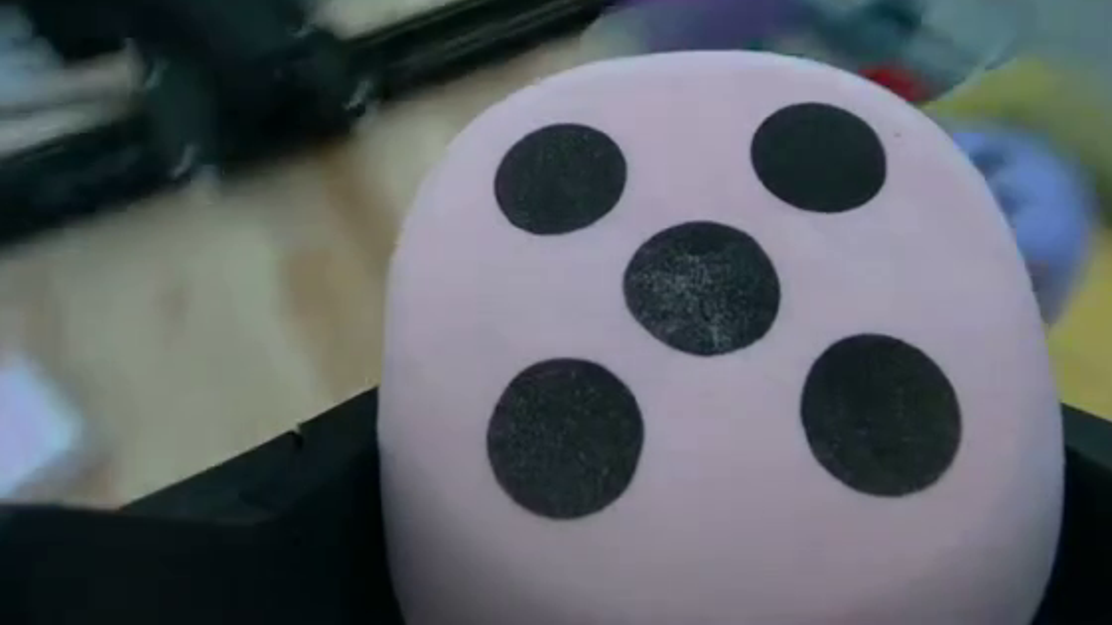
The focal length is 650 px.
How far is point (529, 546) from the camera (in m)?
0.06
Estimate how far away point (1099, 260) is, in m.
0.34
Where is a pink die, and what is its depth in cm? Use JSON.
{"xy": [721, 405], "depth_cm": 6.4}
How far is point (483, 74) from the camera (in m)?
0.46
